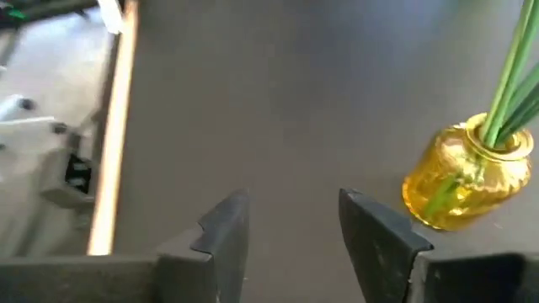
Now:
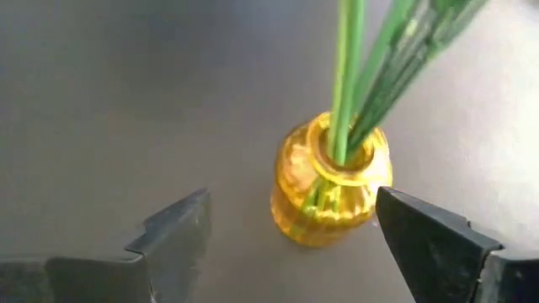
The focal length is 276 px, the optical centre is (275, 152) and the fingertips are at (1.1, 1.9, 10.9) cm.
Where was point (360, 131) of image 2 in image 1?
[509, 128]
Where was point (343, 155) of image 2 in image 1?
[493, 142]
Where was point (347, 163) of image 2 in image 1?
[496, 148]
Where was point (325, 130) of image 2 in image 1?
[479, 125]
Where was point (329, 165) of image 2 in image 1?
[482, 147]
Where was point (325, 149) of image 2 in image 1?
[478, 137]
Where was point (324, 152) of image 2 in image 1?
[477, 139]
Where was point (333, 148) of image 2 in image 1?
[485, 137]
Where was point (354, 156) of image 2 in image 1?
[502, 144]
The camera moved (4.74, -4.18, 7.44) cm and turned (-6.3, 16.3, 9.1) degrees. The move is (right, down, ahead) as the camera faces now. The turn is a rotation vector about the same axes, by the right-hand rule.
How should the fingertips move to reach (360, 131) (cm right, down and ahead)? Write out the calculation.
Match in image 1: (509, 128)
Lens distortion: small
Without the rotation = (509, 128) rotated by (6.3, -16.3, -9.1) degrees = (394, 78)
Parallax in y = 78 - 131 = -53 px
Pixels from centre = 78 - 152 = -74 px
Depth = (focal length * move down - pixels from centre * move ahead) / parallax = (276 * (-4.18) - (-74) * 7.44) / (-53) = (-1153.68 - (-550.56)) / (-53) = -603.12 / (-53) = 11.4 cm
Right of the camera = (x - centre x) * depth / focal length = (360 - 275) * 11.4 / 276 = 3.5 cm
Down from the camera = (y - centre y) * depth / focal length = (131 - 152) * 11.4 / 276 = -0.9 cm
From the fingertips = (right, down, depth) - fingertips = (3.5, -0.9, 11.4) - (1.1, 1.9, 10.9) = (2.4, -2.8, 0.5) cm
Is that point where the fingertips would close? no
